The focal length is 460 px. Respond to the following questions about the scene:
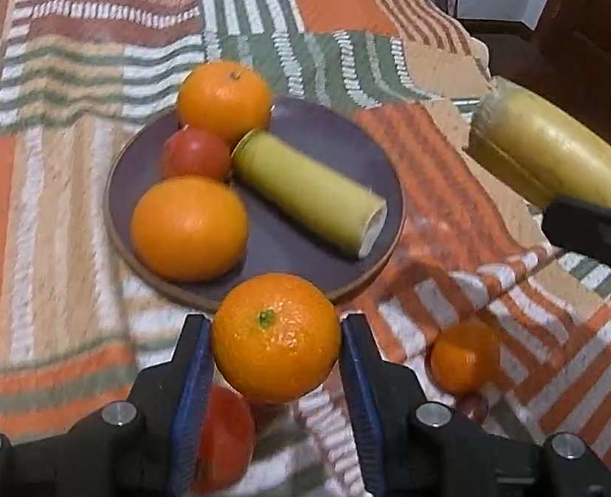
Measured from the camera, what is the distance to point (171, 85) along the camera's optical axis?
1.145 ft

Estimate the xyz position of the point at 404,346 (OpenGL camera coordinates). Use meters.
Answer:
(0.053, -0.053, -0.236)

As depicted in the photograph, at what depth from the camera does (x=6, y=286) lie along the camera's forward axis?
0.762 feet

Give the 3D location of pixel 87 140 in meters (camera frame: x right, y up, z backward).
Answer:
(-0.155, 0.075, -0.292)

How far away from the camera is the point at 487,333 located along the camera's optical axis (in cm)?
22.1

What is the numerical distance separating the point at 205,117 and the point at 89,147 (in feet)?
0.285

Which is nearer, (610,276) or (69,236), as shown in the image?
(69,236)

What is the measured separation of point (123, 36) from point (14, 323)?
0.278 meters

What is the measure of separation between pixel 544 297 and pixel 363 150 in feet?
0.539

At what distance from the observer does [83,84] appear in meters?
0.334

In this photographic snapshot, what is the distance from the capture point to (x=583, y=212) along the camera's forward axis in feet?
0.407

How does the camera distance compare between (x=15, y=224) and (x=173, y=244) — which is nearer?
(x=173, y=244)

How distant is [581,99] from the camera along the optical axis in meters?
1.724

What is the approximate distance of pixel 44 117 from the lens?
0.299 m

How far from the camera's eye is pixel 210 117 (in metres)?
0.282

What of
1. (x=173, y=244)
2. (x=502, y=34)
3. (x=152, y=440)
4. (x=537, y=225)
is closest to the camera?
(x=152, y=440)

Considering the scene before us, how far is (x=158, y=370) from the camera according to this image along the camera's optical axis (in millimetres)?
94

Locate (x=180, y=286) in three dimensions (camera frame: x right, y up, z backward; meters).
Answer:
(-0.067, -0.021, -0.238)

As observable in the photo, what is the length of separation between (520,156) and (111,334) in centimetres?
19.4

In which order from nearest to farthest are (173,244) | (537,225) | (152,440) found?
(152,440) < (173,244) < (537,225)

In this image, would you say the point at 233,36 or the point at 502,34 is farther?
the point at 502,34

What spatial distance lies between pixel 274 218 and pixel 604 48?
2.011m

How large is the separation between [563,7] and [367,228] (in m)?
2.118
